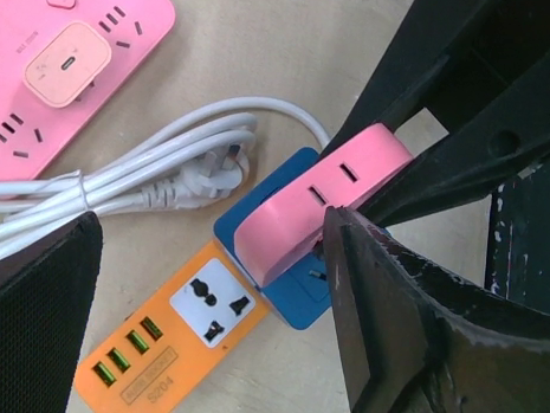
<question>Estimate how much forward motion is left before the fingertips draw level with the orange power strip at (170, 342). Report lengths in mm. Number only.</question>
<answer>12</answer>
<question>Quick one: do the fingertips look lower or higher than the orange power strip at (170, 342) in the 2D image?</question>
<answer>higher</answer>
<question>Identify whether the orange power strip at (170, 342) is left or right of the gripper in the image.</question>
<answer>left</answer>
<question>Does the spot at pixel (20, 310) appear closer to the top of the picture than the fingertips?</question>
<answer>no</answer>
